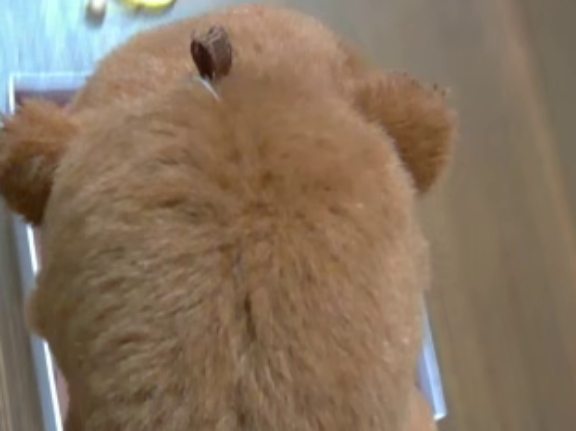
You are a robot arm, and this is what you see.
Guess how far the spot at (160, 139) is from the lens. about 3.1in
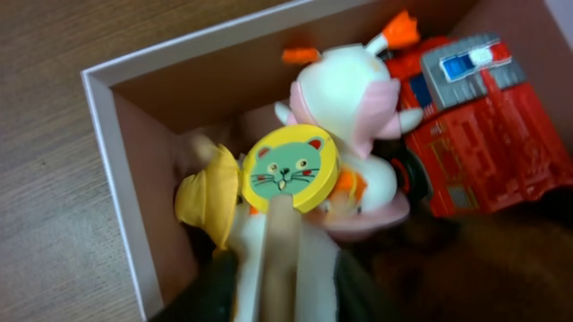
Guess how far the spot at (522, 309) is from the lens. about 4.0in
